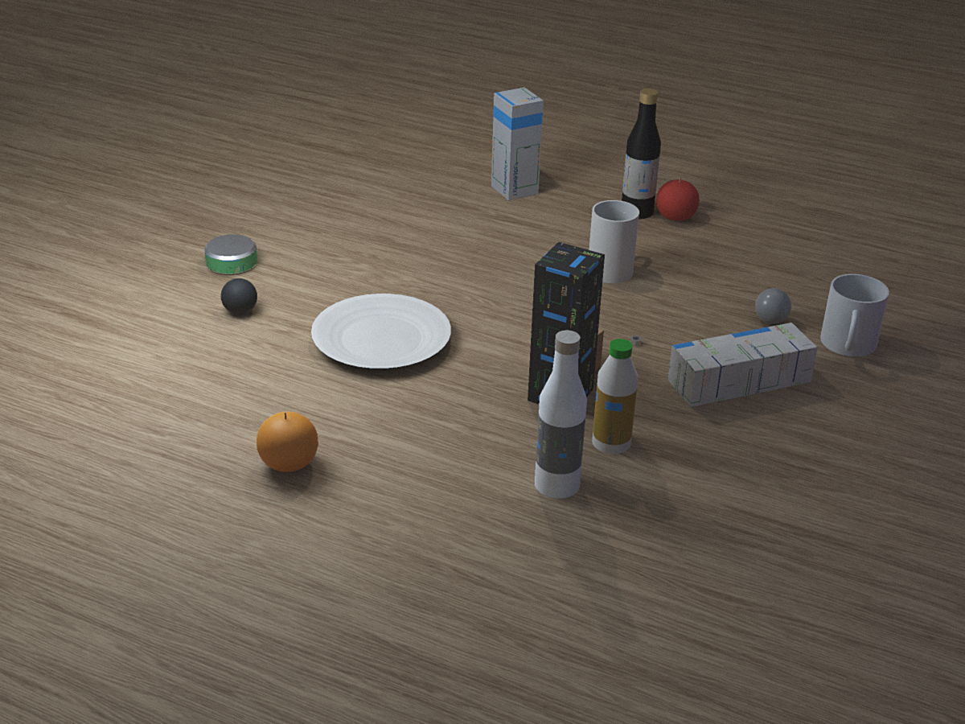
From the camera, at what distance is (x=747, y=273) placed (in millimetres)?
2222

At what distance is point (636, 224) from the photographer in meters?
2.15

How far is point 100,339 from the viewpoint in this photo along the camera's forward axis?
6.573ft

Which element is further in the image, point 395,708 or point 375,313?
point 375,313

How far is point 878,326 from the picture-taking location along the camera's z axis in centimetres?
200.1

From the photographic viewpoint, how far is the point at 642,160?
91.13 inches

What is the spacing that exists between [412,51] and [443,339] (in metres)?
1.26

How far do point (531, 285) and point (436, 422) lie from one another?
414 millimetres

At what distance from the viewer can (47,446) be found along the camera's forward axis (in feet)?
5.84

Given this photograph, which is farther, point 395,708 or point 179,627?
point 179,627

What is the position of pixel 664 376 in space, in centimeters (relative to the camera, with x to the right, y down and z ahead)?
(27.1, 2.1, 196.0)

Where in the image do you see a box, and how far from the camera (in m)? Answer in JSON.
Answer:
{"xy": [564, 309], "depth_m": 1.785}

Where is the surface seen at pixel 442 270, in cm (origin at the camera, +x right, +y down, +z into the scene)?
(-6.7, -15.3, 220.5)

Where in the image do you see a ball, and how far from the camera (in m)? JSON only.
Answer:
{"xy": [773, 306], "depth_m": 2.053}

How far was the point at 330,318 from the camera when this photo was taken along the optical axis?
6.706 feet

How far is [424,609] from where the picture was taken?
1.54m

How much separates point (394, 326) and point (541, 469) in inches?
17.71

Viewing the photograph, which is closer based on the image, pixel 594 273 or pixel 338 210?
pixel 594 273

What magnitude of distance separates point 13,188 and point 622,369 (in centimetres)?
129.2
